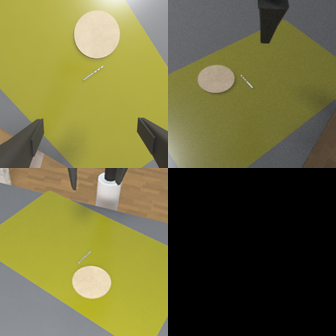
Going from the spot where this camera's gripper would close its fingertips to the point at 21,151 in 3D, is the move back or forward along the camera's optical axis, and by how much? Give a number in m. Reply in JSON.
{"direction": "back", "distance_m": 0.062}

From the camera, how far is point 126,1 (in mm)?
363

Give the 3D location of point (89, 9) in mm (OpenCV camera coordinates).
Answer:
(11, -161, 362)

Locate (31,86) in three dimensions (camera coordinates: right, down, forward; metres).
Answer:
(-0.122, 0.007, 0.391)

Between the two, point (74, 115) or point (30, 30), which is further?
point (74, 115)

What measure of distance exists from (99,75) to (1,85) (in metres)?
0.225

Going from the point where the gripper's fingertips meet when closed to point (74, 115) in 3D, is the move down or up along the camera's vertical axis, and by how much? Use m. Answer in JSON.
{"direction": "down", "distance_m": 0.033}

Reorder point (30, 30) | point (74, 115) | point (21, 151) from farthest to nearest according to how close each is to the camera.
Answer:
1. point (74, 115)
2. point (30, 30)
3. point (21, 151)

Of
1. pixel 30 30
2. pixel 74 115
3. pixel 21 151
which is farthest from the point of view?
pixel 74 115

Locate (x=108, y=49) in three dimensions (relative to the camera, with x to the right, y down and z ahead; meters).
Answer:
(0.054, -0.078, 0.378)

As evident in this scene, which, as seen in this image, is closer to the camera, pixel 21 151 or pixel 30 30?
pixel 21 151

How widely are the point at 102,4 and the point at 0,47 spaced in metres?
0.239

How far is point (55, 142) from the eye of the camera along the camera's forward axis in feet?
1.393

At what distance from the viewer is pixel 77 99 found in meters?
0.404

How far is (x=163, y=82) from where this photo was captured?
407mm

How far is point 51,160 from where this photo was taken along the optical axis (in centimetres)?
130.7

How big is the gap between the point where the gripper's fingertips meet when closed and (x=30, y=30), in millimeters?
272

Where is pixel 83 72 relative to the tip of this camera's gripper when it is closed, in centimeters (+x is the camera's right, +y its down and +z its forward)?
(-1.0, -7.1, 20.9)

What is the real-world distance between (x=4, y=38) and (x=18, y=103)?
0.146 m

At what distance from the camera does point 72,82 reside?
39.4 cm

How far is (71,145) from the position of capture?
42.9 cm

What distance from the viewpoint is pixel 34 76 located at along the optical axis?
1.267ft

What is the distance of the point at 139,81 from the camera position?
403 millimetres

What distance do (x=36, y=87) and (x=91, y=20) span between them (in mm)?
197

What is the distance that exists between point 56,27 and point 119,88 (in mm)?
200

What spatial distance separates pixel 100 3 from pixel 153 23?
12.7cm

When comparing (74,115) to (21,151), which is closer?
(21,151)
